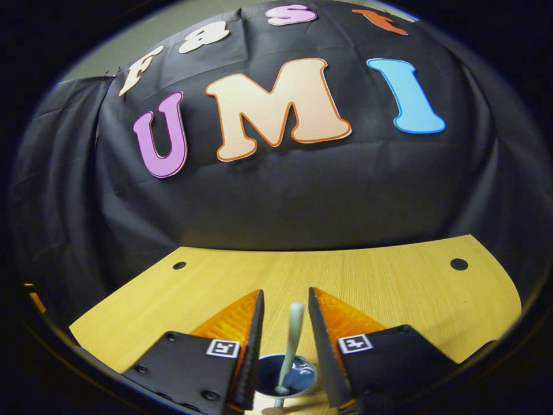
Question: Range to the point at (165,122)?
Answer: approx. 46.4 centimeters

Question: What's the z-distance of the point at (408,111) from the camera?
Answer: approx. 33.5 centimeters

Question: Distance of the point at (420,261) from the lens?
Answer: approx. 35.9 centimeters

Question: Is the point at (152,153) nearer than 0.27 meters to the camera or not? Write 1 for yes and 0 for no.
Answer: 0

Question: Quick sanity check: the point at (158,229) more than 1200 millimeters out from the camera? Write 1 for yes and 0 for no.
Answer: 0

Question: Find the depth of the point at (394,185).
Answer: approx. 42.3 centimeters

